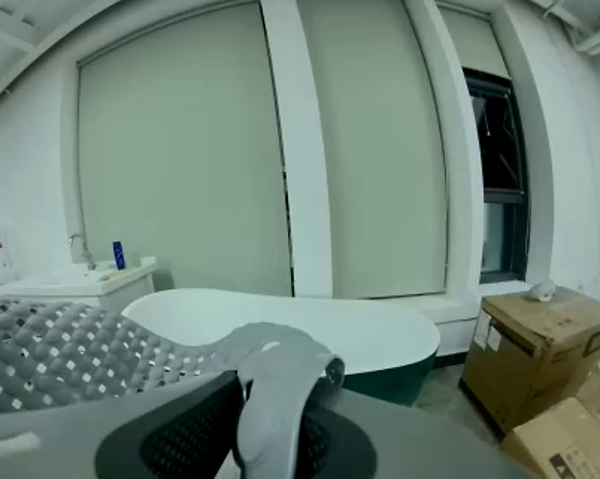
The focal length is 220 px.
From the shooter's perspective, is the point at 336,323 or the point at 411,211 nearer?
the point at 336,323

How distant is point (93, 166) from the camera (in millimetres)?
1182

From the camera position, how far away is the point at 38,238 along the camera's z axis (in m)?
1.048

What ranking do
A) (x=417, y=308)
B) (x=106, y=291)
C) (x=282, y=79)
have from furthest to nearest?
1. (x=417, y=308)
2. (x=282, y=79)
3. (x=106, y=291)

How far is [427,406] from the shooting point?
0.934 m

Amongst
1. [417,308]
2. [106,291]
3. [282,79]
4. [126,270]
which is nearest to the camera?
[106,291]

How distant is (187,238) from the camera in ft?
4.197

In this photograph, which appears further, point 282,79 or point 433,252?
point 433,252

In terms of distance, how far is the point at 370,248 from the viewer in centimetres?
129.6

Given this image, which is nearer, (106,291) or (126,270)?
(106,291)

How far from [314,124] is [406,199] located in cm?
64.5

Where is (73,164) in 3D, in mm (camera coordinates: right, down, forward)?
(-1610, -624, 1131)

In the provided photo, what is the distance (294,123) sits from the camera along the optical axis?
1.106 metres

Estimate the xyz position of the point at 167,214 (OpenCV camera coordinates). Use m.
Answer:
(-0.812, -0.177, 1.256)

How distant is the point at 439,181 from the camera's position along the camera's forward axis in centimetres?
127.6

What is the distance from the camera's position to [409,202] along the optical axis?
1280 mm

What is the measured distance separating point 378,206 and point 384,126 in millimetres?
454

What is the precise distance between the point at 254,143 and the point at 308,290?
2.861 feet

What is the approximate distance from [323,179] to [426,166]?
0.640 metres

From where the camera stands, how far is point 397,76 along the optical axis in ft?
3.958

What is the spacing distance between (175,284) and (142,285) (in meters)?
0.272

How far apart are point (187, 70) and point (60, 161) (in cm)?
109.1

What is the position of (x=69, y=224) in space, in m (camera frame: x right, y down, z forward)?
(-1.585, -0.159, 1.083)
